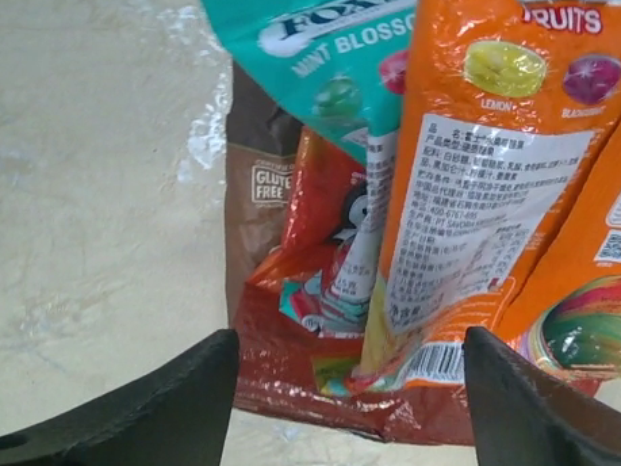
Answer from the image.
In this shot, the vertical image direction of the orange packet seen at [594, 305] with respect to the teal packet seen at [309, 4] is down.
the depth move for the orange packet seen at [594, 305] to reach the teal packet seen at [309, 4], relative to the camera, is closer
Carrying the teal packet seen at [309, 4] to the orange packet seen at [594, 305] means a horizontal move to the right in the frame.
